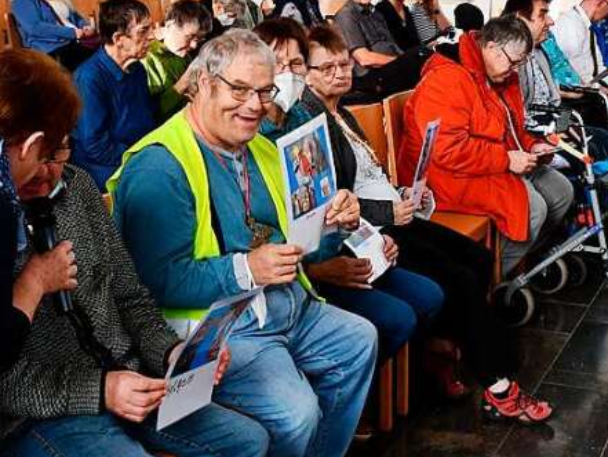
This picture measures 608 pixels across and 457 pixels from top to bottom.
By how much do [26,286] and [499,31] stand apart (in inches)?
136

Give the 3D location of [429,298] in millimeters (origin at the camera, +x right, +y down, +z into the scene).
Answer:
(419, 234, 4550)

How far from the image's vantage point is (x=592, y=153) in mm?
7114

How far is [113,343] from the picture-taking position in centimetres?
310

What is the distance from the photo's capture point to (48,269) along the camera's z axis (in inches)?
99.7

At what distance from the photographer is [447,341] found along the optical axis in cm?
483

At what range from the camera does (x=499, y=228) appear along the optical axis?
18.4 feet

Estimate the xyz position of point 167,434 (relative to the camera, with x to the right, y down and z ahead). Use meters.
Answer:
(-0.31, 0.47, 3.16)

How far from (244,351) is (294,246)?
301 millimetres

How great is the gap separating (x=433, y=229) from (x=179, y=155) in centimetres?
176

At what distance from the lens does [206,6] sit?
6.55m

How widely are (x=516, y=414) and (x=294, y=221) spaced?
1410 millimetres

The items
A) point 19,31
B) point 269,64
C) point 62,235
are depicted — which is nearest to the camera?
point 62,235

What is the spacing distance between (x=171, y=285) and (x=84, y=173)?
480 millimetres

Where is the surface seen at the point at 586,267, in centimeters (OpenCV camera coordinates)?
(139, 19, 665)

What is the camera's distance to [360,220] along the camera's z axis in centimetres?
422

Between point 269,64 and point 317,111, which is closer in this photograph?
point 269,64

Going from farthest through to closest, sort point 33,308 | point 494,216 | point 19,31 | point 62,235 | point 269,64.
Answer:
point 19,31 → point 494,216 → point 269,64 → point 62,235 → point 33,308

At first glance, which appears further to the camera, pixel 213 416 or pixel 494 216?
pixel 494 216

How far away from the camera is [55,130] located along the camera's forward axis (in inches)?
94.6

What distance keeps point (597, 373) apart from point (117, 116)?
2171 millimetres

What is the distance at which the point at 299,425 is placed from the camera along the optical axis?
3.46m

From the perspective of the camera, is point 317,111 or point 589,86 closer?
point 317,111
